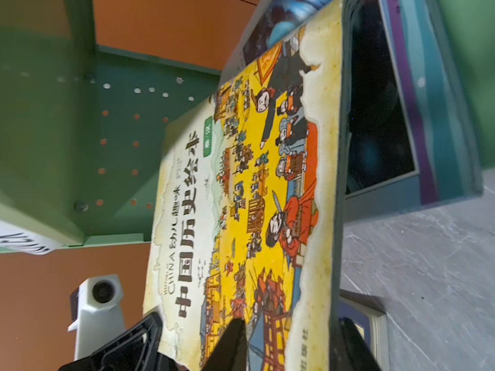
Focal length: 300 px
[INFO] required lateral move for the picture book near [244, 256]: Left
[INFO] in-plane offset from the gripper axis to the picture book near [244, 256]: 2.5 centimeters to the left and 2.1 centimeters down
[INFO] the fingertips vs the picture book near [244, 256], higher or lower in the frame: Lower
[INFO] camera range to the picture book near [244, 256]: 15.4 centimeters
